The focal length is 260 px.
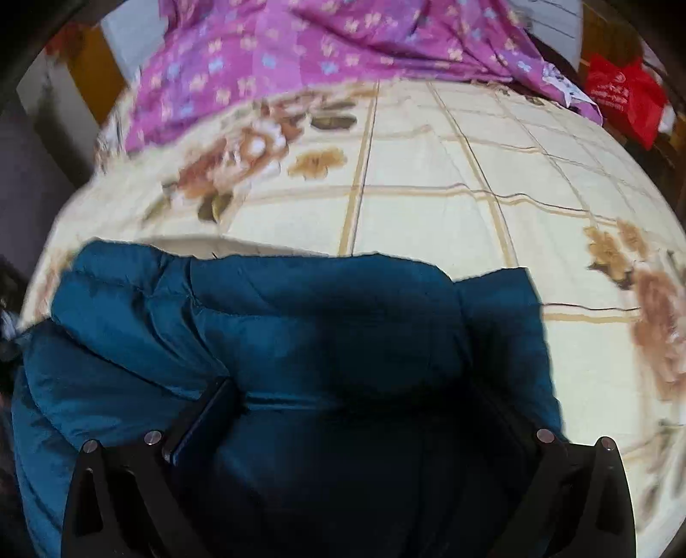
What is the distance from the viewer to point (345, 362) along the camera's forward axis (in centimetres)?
11.1

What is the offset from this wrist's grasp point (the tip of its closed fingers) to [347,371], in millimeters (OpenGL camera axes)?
(0, 8, 19)

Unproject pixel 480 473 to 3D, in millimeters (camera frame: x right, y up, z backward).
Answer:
(52, -65, -77)

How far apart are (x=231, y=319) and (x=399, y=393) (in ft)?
0.286

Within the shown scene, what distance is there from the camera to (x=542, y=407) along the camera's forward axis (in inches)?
3.29

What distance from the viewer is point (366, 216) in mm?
178

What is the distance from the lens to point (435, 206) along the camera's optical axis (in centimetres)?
17.3

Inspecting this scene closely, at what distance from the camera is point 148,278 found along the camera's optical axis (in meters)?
0.150

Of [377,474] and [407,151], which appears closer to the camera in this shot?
[377,474]

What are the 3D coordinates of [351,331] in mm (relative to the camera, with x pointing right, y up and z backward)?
(3, -11, -114)

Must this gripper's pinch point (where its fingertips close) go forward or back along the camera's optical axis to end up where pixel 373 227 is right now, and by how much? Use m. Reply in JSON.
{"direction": "forward", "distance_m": 0.043}

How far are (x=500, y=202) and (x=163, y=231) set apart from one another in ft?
1.033

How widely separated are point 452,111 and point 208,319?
0.350 meters

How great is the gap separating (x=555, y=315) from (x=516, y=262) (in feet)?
0.139

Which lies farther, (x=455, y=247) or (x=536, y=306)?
(x=455, y=247)

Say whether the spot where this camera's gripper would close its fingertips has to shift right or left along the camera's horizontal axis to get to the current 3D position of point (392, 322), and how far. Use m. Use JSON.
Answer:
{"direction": "right", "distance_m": 0.019}

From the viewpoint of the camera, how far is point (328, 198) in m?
0.193

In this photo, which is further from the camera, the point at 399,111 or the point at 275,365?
the point at 399,111

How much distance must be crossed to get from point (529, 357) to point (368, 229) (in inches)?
4.91

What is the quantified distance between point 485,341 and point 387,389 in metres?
0.049

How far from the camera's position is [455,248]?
15.4 centimetres

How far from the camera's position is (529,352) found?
9.5 cm

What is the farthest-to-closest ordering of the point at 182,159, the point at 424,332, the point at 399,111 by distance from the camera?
the point at 182,159 > the point at 399,111 > the point at 424,332

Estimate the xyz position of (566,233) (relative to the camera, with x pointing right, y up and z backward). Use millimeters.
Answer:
(171, 55, -145)

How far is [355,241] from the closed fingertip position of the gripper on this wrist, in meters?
0.087

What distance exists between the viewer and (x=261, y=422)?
109 millimetres

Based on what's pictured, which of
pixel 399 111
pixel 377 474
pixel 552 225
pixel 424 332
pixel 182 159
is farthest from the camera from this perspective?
pixel 182 159
